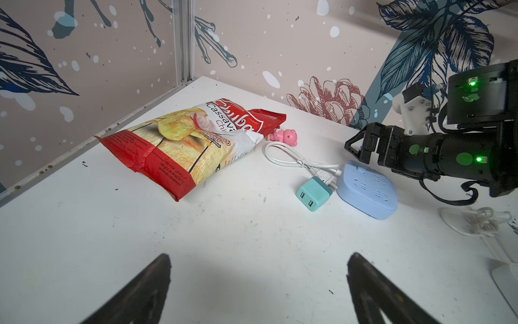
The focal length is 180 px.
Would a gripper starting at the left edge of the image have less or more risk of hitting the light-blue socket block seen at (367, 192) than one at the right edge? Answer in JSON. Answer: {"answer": "less"}
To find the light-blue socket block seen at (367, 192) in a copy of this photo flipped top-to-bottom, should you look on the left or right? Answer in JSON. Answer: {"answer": "right"}
